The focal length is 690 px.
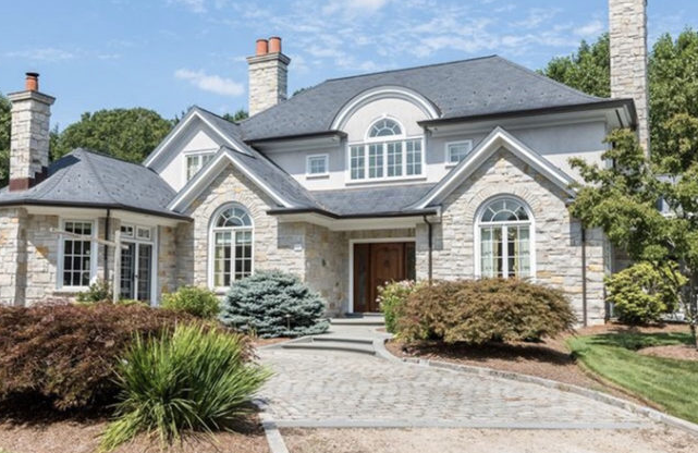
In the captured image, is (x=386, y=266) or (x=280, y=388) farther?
(x=386, y=266)

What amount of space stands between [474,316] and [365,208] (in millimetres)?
8629

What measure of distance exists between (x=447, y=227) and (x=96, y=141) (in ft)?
130

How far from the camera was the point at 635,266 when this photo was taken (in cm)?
1682

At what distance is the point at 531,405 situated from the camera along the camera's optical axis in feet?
30.3

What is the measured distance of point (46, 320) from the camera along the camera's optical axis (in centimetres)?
749

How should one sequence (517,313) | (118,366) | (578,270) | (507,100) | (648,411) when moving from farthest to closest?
1. (507,100)
2. (578,270)
3. (517,313)
4. (648,411)
5. (118,366)

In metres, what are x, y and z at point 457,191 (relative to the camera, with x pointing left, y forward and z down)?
(-2.85, 18.24, -0.94)

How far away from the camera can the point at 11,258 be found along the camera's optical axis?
1899cm

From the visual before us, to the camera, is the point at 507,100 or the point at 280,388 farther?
the point at 507,100

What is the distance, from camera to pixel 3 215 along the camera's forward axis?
756 inches

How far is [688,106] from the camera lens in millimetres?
29849

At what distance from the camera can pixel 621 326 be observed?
17.0 metres

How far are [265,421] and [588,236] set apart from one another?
11.5m

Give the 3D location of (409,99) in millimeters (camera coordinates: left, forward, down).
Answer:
(-1910, 21602, -3993)

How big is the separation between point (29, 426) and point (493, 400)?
571cm

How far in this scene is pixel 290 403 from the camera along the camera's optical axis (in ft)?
29.4

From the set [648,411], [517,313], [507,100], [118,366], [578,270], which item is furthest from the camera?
[507,100]

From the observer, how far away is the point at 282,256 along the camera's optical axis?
19.3 metres

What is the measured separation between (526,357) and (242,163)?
1048 cm

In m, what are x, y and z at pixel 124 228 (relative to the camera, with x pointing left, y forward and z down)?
(6.50, 19.97, 0.04)

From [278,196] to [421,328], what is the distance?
25.4ft

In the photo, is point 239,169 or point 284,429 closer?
point 284,429
